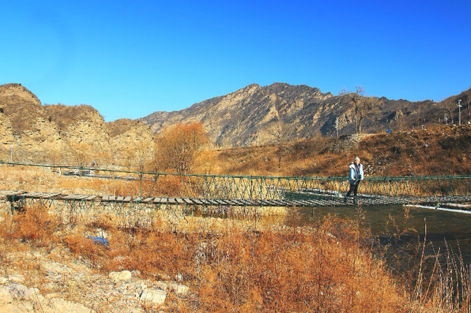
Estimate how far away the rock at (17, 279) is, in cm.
485.2
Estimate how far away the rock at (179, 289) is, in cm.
537.9
